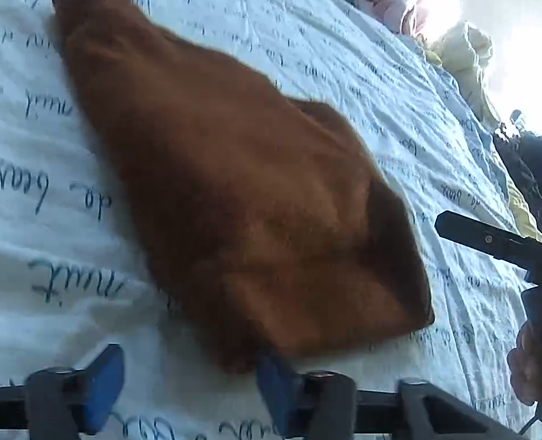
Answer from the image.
Input: the camera and the surface at x=60, y=340 less than 30 centimeters apart? Yes or no?
Output: Yes.
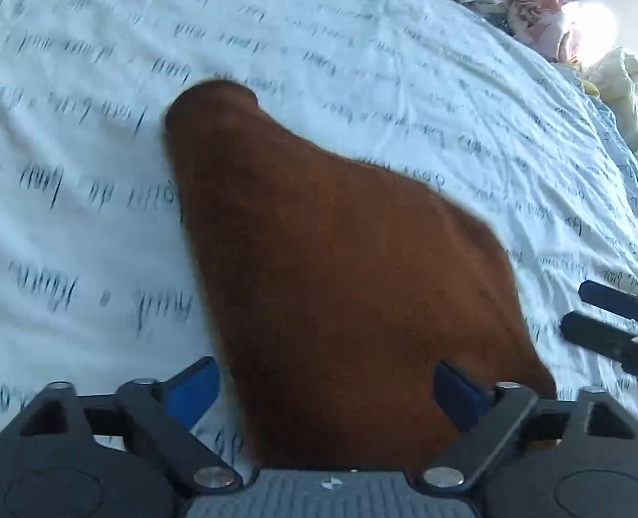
Input: the camera and the surface at x=524, y=204 less than 80 centimeters apart? Yes or no?
Output: Yes.
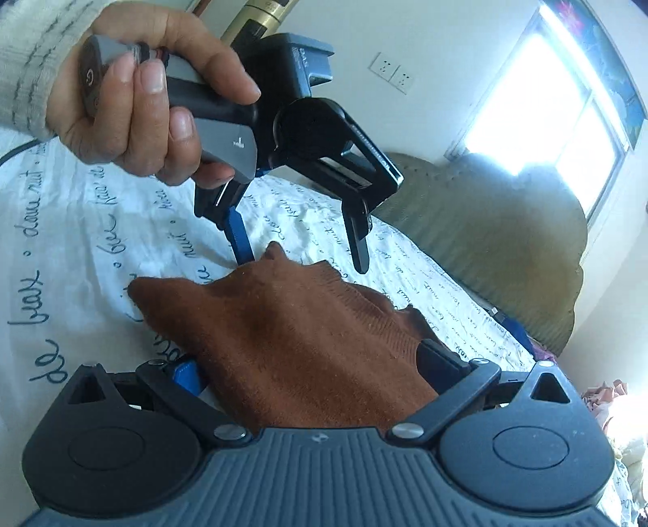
Input: the camera and the surface at x=235, y=27 less than 120 centimeters apart? Yes or no?
Output: Yes.
